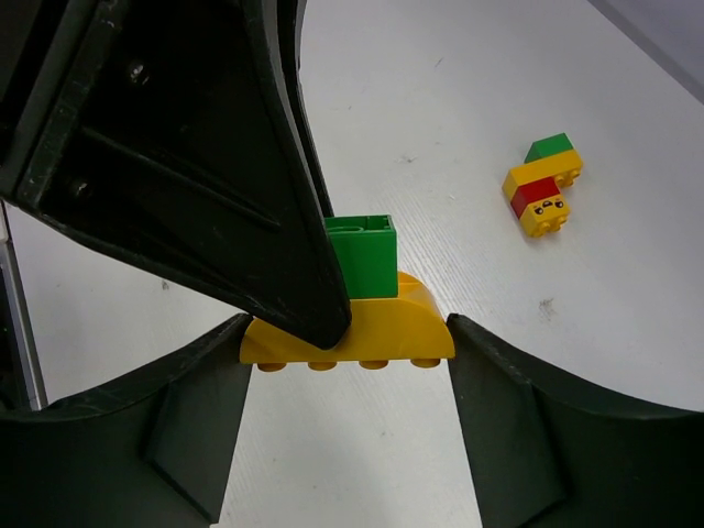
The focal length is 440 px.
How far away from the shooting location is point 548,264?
387 mm

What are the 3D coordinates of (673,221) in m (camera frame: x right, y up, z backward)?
(0.295, 0.037, -0.389)

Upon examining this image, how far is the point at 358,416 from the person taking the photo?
359 mm

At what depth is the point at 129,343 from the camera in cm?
40.5

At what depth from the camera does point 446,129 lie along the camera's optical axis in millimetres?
450

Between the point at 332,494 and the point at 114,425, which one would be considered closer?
the point at 114,425

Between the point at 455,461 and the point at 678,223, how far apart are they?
291mm

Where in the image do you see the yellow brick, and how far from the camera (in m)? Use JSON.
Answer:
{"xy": [374, 323], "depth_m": 0.125}

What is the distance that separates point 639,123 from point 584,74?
7.8 cm

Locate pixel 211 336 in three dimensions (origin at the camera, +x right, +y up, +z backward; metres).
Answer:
(-0.038, -0.020, -0.120)

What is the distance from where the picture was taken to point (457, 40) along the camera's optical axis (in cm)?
49.2

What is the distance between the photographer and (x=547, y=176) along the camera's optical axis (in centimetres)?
38.4

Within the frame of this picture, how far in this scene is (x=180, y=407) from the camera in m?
0.087

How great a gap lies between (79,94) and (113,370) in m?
0.378

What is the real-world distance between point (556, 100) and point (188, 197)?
455mm

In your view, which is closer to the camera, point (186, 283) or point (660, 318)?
point (186, 283)

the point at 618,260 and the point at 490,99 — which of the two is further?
the point at 490,99

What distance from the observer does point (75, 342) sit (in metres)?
0.411
